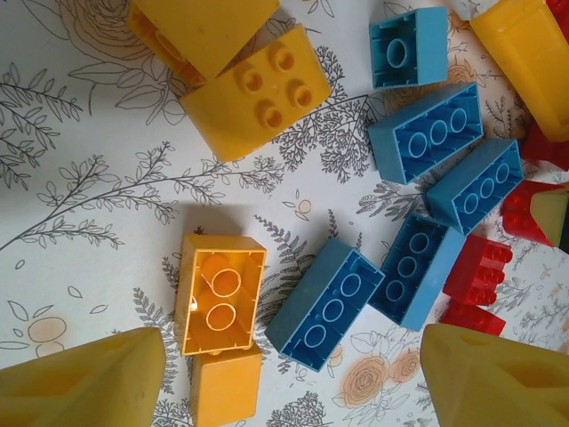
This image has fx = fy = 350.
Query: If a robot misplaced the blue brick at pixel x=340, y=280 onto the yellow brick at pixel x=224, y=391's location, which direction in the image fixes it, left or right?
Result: right
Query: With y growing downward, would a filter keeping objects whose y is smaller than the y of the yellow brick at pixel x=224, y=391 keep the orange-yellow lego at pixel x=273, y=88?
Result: yes
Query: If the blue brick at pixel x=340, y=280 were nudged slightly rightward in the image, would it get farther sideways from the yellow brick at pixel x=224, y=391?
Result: yes
